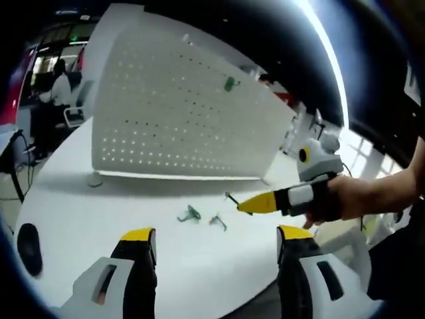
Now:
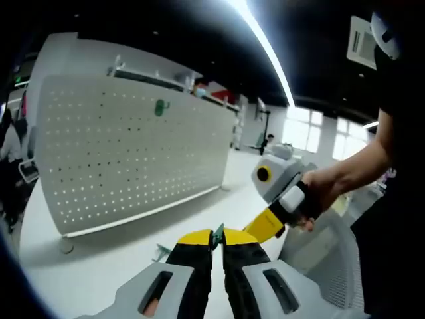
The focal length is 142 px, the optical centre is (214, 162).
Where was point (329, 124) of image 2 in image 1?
[376, 158]
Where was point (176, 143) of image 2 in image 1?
[236, 121]
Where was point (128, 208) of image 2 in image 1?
[172, 166]
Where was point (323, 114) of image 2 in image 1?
[372, 146]
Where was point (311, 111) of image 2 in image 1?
[362, 140]
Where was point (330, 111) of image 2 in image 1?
[380, 145]
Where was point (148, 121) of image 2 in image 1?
[216, 92]
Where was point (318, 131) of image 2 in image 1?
[364, 161]
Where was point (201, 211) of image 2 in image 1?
[238, 192]
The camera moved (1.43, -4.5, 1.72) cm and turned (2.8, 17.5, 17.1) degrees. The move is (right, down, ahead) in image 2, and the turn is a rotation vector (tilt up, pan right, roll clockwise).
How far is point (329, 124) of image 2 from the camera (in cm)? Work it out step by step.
Match in image 1: (376, 158)
Lens distortion: too large to triangulate
Depth ~ 366.7 cm
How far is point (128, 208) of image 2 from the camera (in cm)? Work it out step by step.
Match in image 1: (172, 166)
Lens distortion: too large to triangulate
Depth ~ 32.4 cm
